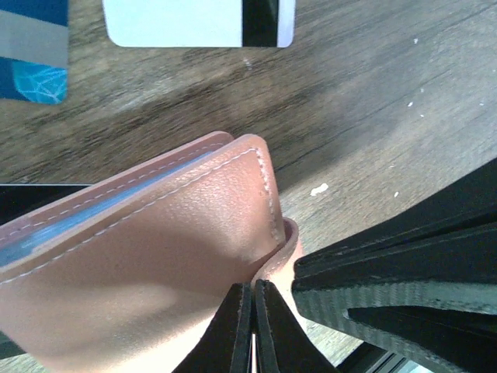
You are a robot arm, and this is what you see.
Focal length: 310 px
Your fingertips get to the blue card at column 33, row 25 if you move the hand 0.046 m to the left, 0.076 m up and 0.001 m back.
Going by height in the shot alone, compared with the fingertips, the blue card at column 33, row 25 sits higher.
